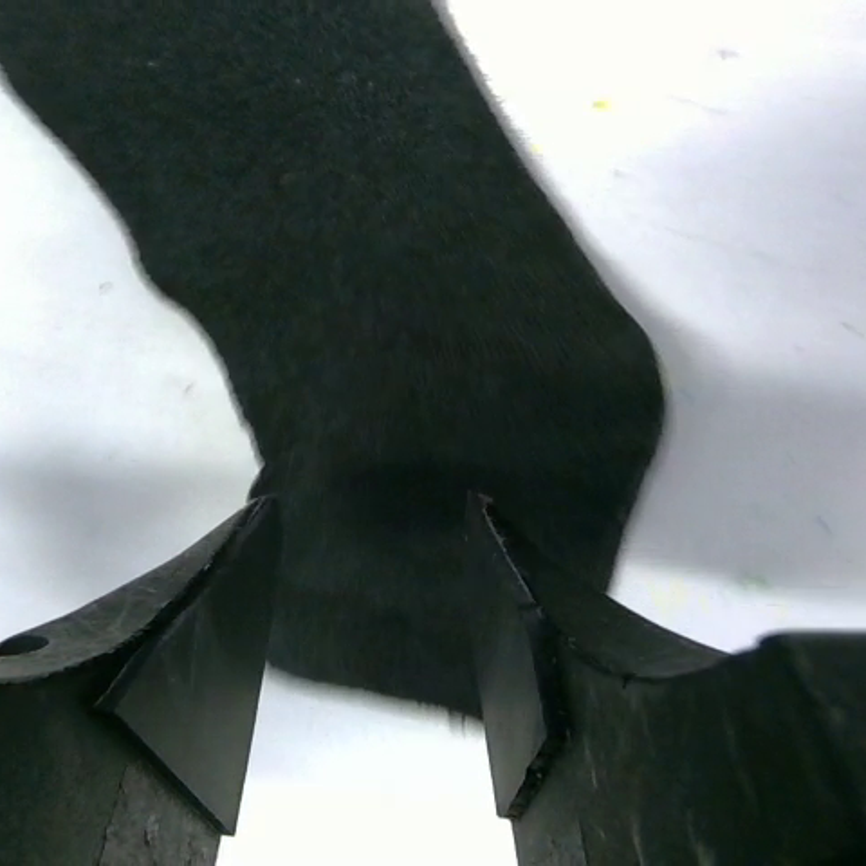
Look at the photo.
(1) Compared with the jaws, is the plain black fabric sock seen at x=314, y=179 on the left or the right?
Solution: left
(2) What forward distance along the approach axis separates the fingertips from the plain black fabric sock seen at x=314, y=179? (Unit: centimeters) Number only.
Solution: 5.8
